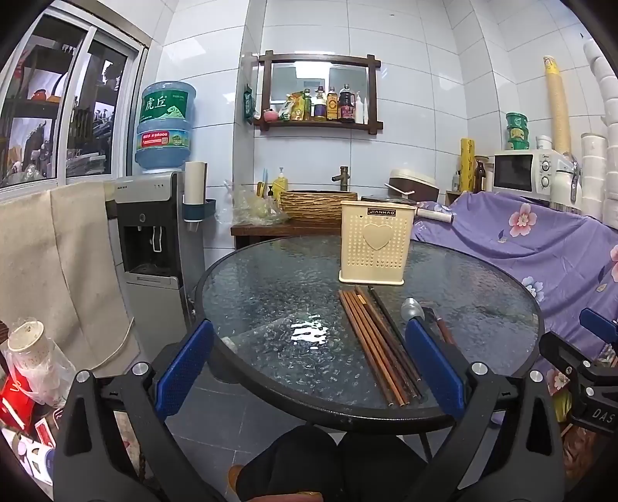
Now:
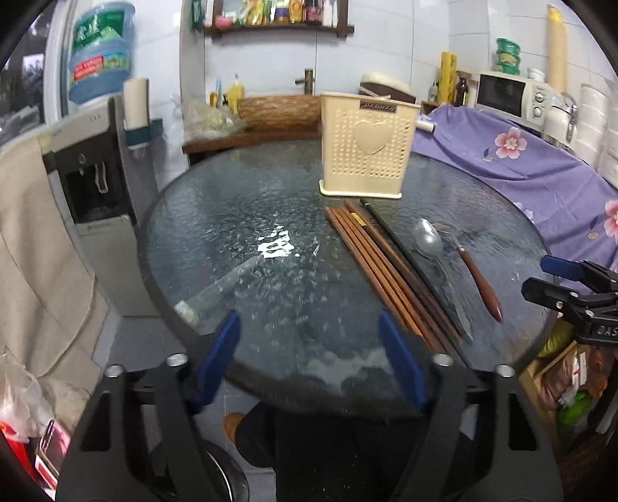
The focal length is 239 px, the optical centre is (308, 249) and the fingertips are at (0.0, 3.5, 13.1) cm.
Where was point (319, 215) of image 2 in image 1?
[334, 296]
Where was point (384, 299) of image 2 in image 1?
[370, 359]
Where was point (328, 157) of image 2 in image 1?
[344, 252]
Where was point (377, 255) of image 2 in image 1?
[370, 326]
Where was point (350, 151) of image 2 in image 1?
[361, 247]
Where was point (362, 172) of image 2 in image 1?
[370, 264]
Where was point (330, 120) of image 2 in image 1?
[346, 223]
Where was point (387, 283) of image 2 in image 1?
[374, 346]
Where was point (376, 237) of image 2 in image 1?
[371, 313]
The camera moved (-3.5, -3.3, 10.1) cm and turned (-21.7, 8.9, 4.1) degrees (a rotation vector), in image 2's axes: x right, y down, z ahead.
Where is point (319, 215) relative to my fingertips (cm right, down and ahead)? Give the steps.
In image 1: (334, 296)
Lens distortion: small
With the camera's turn undone = (334, 296) rotated by (21.7, -8.9, -4.1) degrees = (296, 204)
Parallax in x = 296 - 319 = -23 px
Pixels from centre = 296 - 308 = -12 px
Depth = (focal length * move right - pixels from centre * move ahead) / parallax = (239 * (-3.5) - (-12) * 10.1) / (-23) = (-836.5 - (-121.2)) / (-23) = -715.3 / (-23) = 31.1 cm
Right of the camera = (x - centre x) * depth / focal length = (319 - 308) * 31.1 / 239 = 1.4 cm
Down from the camera = (y - centre y) * depth / focal length = (215 - 249) * 31.1 / 239 = -4.4 cm
Offset = (right, down, depth) - fingertips = (1.4, -4.4, 31.1) - (0.0, 3.5, 13.1) = (1.4, -7.9, 18.0) cm
Would the fingertips close on that exact spot? no
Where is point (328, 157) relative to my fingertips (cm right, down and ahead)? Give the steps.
In image 1: (344, 252)
Lens distortion: small
With the camera's turn undone = (344, 252) rotated by (21.7, -8.9, -4.1) degrees = (304, 156)
Parallax in x = 304 - 328 = -24 px
Pixels from centre = 304 - 308 = -4 px
Depth = (focal length * move right - pixels from centre * move ahead) / parallax = (239 * (-3.5) - (-4) * 10.1) / (-24) = (-836.5 - (-40.4)) / (-24) = -796.1 / (-24) = 33.2 cm
Right of the camera ≈ 3.0 cm
Down from the camera ≈ -13.5 cm
Offset = (right, down, depth) - fingertips = (3.0, -13.5, 33.2) - (0.0, 3.5, 13.1) = (3.0, -17.0, 20.1) cm
Would the fingertips close on that exact spot? no
